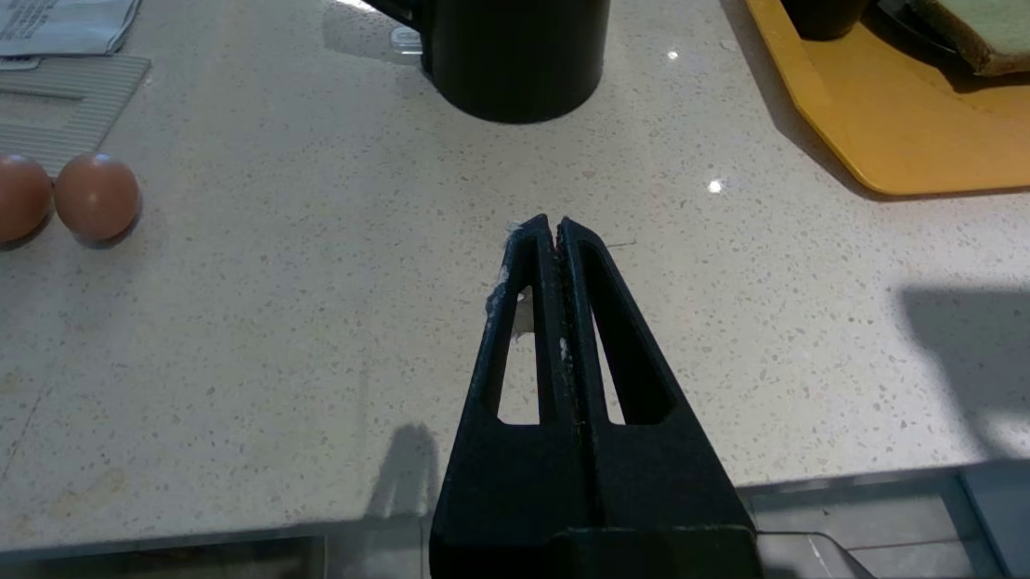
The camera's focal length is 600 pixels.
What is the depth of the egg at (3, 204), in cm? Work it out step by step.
Real span: about 5.6 cm
Endpoints: (3, 154), (3, 242)
Apparent span = 242 - 154 = 88 px
Distance from the camera = focal length * real span / apparent span = 600 * 5.6 / 88 = 38.2 cm
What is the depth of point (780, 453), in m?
0.313
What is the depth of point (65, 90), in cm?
44.5
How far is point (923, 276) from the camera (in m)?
0.372
